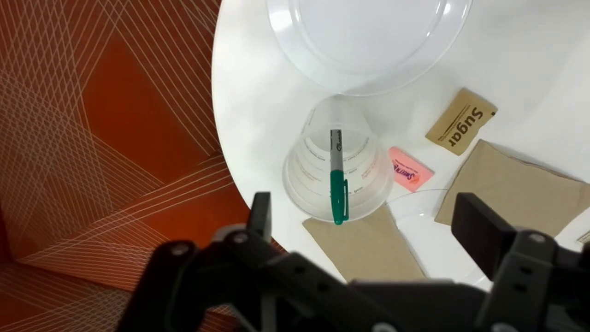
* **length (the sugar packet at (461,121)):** 63 millimeters
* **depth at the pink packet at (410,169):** 400 millimeters
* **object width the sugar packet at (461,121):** 45 millimeters
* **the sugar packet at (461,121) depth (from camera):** 361 millimeters
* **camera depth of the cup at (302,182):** 332 millimeters
